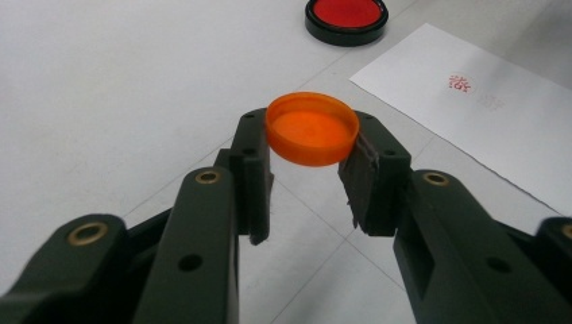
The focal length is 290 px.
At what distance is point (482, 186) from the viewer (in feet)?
0.54

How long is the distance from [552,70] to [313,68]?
0.18 meters

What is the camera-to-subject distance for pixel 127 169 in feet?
0.56

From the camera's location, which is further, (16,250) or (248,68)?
(248,68)

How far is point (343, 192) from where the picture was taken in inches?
6.43

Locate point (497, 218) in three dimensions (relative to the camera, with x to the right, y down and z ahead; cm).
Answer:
(11.2, 3.0, 15.5)

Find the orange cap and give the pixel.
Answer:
(312, 128)

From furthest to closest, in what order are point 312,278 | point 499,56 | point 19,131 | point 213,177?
point 499,56 > point 19,131 > point 312,278 > point 213,177

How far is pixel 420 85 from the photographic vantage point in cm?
21.0

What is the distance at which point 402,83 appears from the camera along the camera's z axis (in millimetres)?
212

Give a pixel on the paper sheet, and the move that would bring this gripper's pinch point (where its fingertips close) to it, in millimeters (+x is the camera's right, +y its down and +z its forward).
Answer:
[486,128], offset (125, -17, 80)

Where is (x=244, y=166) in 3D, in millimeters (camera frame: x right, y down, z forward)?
(-11, 1, 75)

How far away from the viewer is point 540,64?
223 millimetres

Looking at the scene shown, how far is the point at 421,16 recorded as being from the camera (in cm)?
25.9

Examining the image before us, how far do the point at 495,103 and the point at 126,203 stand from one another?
244 millimetres

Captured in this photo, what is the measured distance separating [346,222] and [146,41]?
0.710 feet

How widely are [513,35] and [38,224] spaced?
36.1cm

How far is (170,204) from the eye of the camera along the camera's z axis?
0.524 feet
